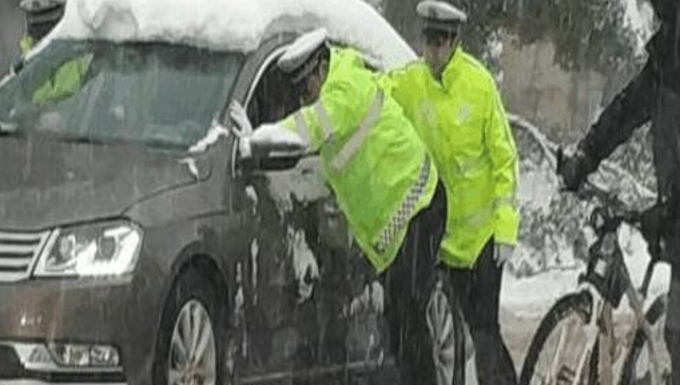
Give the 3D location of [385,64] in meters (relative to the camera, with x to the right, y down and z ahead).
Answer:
(0.21, -0.58, 18.00)

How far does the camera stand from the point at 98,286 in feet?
48.5

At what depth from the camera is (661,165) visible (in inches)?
612

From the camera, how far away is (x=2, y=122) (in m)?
16.8

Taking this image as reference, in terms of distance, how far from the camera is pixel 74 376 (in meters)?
14.9

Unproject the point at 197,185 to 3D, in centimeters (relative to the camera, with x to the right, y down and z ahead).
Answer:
(-57, -3, 1571)

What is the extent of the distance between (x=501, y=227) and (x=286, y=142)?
186cm

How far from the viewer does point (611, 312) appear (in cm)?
1554

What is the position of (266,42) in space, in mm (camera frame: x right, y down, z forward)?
(-316, -646, 16998)

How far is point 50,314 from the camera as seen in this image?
14688 millimetres

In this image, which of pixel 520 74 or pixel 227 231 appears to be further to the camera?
pixel 520 74

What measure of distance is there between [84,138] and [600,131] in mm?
2232

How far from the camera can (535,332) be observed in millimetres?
16616

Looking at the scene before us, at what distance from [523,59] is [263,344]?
3.16m

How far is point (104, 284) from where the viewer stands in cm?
1482

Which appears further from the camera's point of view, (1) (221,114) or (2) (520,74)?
(2) (520,74)

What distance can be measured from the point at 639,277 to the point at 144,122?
2.34 m

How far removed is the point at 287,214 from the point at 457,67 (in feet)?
3.86

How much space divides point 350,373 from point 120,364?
2.80 m

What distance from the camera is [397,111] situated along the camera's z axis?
53.8ft
